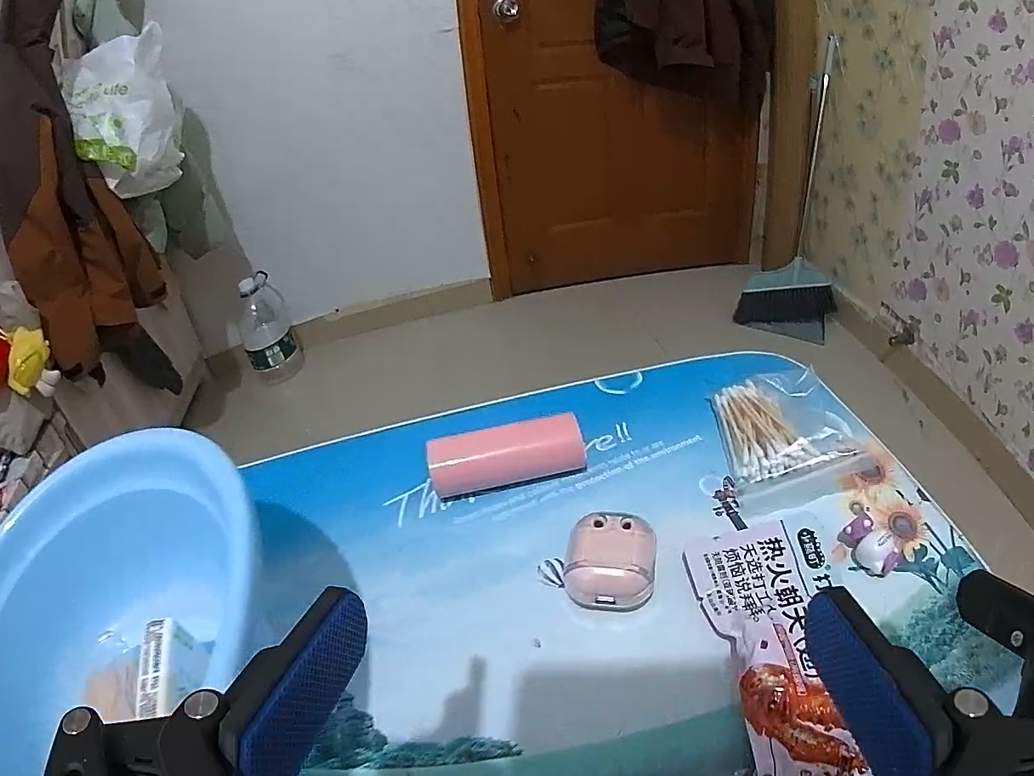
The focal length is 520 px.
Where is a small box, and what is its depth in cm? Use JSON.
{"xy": [160, 663], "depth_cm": 15.5}
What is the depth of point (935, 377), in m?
1.099
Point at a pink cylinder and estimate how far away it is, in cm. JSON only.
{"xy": [505, 453], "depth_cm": 28.4}
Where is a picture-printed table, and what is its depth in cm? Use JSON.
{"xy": [450, 653], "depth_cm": 21.9}
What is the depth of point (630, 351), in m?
1.362
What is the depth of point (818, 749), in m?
0.163
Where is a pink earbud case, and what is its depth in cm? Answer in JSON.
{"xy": [610, 559], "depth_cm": 22.5}
